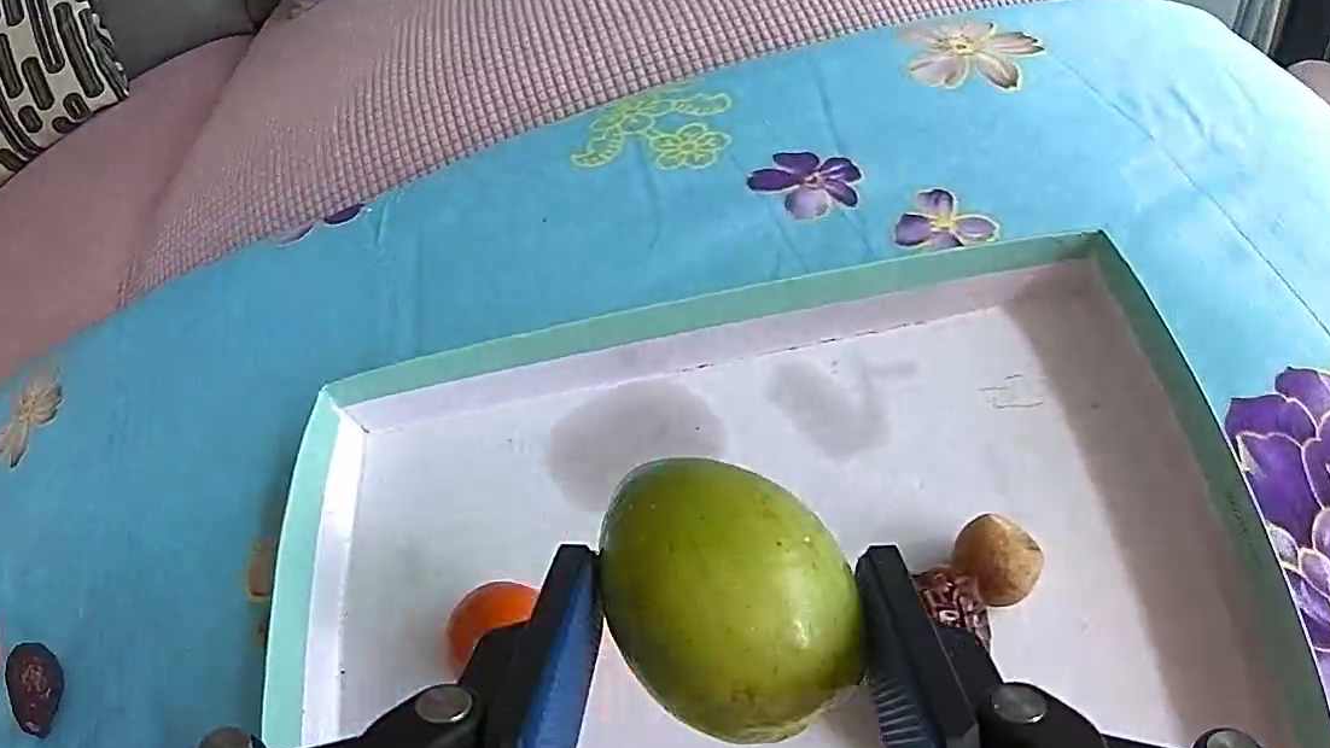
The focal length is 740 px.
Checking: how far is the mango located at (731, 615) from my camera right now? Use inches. about 3.9 in
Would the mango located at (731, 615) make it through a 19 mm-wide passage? no
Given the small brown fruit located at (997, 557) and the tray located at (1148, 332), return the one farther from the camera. the tray
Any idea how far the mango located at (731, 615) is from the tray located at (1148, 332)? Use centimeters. about 18.8 cm
